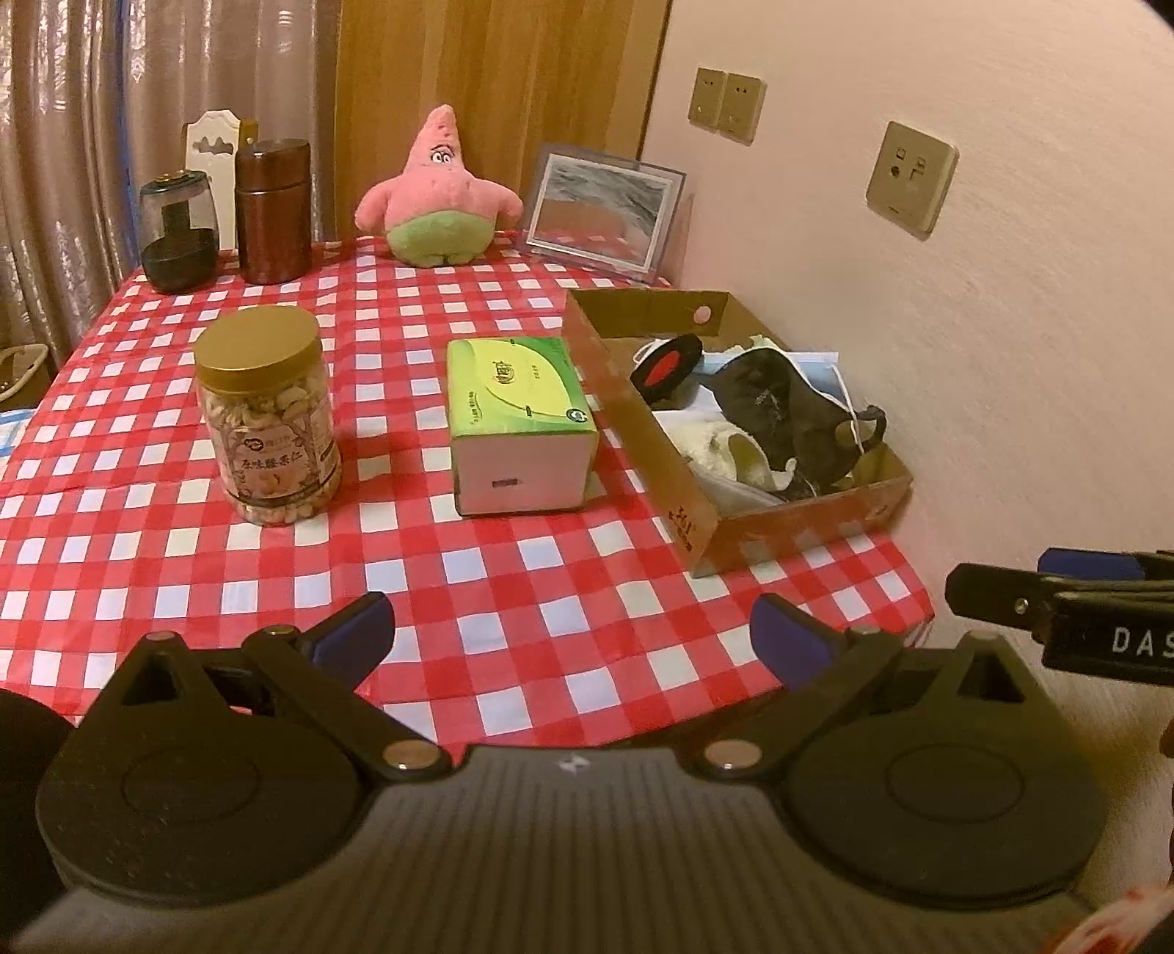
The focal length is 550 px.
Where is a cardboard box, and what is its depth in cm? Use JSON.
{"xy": [523, 432], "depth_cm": 34.9}
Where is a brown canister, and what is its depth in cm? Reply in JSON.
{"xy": [271, 166], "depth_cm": 54.4}
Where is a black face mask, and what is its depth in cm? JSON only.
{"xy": [760, 392], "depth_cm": 42.6}
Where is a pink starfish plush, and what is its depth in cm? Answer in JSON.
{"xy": [438, 213], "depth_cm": 65.1}
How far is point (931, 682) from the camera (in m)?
0.074
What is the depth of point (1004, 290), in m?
0.298
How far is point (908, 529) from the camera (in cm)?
42.0
